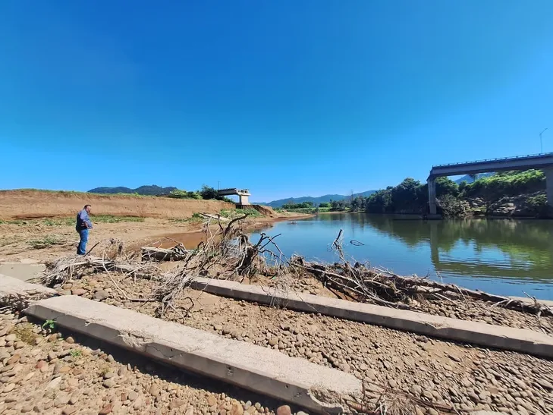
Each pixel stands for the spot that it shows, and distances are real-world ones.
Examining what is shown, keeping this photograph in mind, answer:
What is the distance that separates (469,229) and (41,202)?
4303 centimetres

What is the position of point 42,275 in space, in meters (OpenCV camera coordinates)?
(-5.00, 1.45, 4.94)

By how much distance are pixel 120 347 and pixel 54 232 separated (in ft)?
59.5

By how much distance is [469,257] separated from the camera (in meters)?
11.5

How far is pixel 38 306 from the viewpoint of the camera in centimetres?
338

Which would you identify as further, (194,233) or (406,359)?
(194,233)

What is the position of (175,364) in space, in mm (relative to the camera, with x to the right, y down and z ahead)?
(-1091, 1700, 2491)

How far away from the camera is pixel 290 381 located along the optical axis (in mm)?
2109

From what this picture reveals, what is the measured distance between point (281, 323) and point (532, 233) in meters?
26.7

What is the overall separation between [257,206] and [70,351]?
4963 cm

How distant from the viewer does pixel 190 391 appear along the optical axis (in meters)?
2.24

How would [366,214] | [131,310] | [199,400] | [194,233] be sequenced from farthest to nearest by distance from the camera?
[366,214] → [194,233] → [131,310] → [199,400]

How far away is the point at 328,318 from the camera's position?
368 centimetres

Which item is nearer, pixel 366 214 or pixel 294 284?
pixel 294 284

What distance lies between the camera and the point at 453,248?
46.3 ft

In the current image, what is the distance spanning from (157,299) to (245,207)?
4607 cm

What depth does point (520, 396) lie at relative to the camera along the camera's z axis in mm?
2295

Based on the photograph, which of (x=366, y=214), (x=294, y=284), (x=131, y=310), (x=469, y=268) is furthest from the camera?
(x=366, y=214)

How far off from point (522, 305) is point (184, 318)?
585 cm

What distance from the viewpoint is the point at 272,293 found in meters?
4.25

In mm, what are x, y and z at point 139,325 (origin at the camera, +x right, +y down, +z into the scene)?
(-1763, 1513, 2958)

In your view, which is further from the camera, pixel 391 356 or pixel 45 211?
pixel 45 211

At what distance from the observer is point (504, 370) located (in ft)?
8.58
